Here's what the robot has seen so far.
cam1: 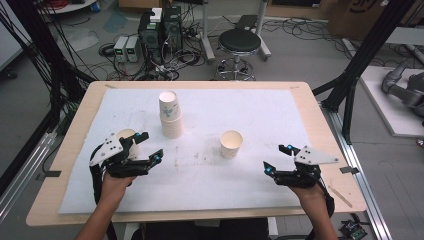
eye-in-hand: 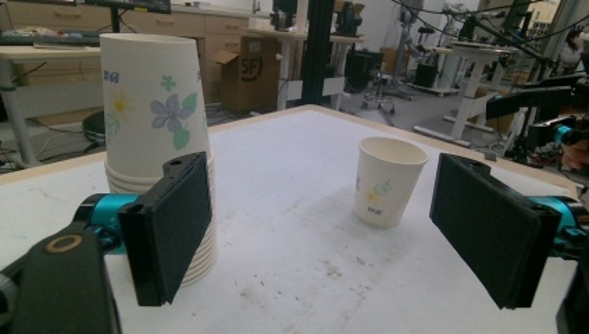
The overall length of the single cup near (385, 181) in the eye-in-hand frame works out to 4 inches.
